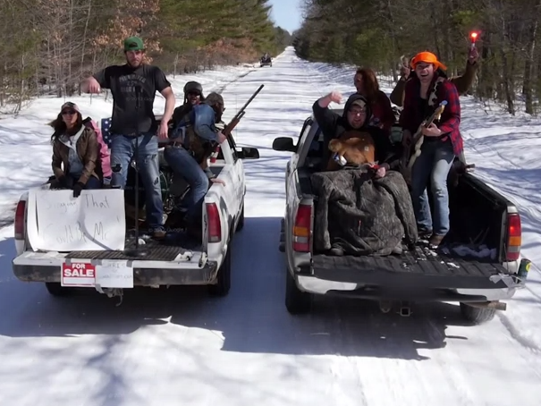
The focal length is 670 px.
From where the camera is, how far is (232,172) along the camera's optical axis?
22.0ft

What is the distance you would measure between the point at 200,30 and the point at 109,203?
48.3m

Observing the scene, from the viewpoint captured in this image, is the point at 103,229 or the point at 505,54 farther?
the point at 505,54

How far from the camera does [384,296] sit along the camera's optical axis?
464 centimetres

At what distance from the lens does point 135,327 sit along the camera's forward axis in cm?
518

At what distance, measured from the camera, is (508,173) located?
12.4 meters

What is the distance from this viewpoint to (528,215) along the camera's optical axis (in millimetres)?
8950

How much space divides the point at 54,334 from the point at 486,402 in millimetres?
3089

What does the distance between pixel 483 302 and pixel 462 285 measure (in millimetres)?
362

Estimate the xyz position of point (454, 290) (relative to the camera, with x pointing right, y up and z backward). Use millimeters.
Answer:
(1267, -600, -4625)

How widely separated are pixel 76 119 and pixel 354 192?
261 cm

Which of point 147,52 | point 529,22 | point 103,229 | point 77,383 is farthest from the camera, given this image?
point 147,52

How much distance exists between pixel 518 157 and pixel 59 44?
1747 cm

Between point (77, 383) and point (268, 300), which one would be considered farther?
point (268, 300)

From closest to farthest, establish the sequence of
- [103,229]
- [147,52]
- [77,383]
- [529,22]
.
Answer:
[77,383], [103,229], [529,22], [147,52]

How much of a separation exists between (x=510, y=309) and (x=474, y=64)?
216cm

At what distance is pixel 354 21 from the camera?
42.1m

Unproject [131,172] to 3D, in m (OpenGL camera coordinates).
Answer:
(-1.36, 0.30, -6.51)

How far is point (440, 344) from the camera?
4.99 metres

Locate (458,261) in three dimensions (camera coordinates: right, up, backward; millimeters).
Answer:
(1414, -441, -5064)

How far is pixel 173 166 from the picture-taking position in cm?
602

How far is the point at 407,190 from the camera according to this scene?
5325 mm

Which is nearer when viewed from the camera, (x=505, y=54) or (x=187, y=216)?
(x=187, y=216)
